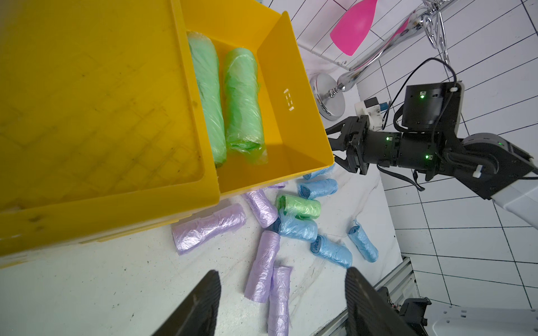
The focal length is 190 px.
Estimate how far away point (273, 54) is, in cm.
24.9
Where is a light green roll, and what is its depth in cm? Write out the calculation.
Location: (245, 140)
Edges: (236, 48), (246, 154)
Apparent size = √((246 - 236)² + (154 - 48)²) = 106 px
Physical size ≈ 11.0 cm
Distance = focal length · physical size / apparent size = 190 · 11.0 / 106 = 19.7 cm
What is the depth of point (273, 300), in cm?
32.7
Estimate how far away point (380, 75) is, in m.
0.75
